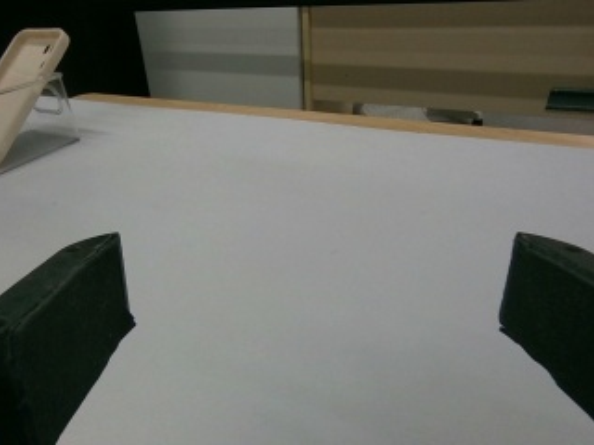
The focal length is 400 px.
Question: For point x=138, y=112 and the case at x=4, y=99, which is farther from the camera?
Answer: point x=138, y=112

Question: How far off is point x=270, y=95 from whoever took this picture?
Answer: approximately 1.612 meters

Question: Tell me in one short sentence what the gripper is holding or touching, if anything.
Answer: The gripper is open and holding nothing.

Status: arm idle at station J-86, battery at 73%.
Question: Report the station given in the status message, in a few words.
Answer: Station J-86

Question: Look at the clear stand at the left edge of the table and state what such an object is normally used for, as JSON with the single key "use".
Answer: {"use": "holding or displaying an item upright"}

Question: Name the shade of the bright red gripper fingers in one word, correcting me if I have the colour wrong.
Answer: Black

